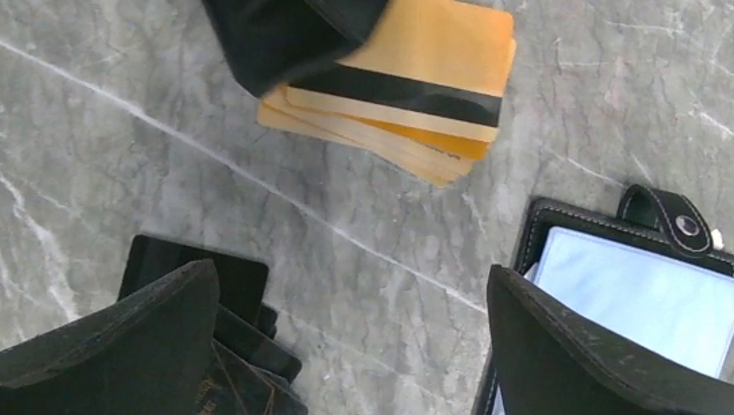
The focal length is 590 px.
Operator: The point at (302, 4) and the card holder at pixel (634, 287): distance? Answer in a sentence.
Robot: I'd say 18.0 cm.
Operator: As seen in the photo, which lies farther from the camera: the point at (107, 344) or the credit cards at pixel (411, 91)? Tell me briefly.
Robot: the credit cards at pixel (411, 91)
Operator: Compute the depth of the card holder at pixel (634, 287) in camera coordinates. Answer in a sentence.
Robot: The depth is 24.4 cm.
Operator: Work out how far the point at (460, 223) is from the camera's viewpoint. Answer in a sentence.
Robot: The point at (460, 223) sits about 24.8 cm away.
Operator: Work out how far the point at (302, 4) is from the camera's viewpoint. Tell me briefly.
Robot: Somewhere near 15.5 cm.
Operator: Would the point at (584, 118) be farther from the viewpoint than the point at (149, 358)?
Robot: yes
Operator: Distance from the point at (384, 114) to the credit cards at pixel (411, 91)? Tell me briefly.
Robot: Best guess: 1.4 cm.
